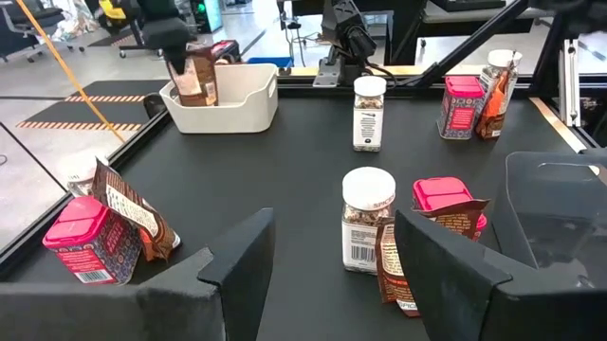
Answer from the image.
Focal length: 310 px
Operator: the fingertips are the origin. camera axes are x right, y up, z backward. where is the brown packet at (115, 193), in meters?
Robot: (-0.198, -0.001, -0.191)
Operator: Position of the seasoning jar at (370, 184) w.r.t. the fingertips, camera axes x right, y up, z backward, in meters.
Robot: (0.045, 0.010, -0.156)
